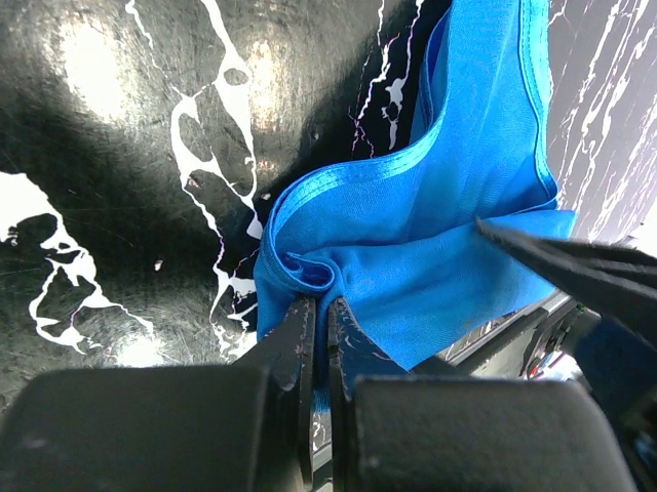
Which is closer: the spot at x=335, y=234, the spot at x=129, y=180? spot at x=129, y=180
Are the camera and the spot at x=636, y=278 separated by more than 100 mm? yes
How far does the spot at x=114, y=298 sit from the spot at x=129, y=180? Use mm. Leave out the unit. 34
